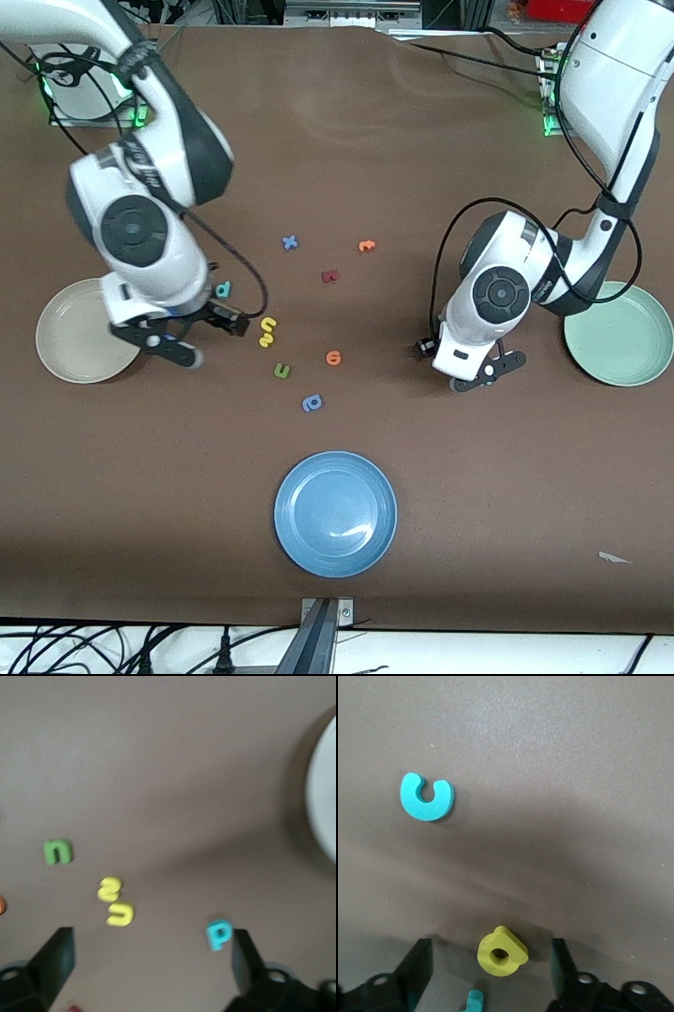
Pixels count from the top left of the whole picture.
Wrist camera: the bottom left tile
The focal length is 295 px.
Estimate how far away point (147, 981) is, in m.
0.338
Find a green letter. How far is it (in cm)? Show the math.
Position in the image: (58, 852)
Edges: (44, 852), (71, 851)
Apparent size = sqrt((71 - 44)^2 + (852 - 851)^2) = 27 px
Real size ≈ 2.6 cm
Depth = focal length * real size / apparent size = 295 * 2.6 / 27 = 28.4 cm
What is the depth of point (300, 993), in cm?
10.3
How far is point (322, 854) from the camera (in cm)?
31.4
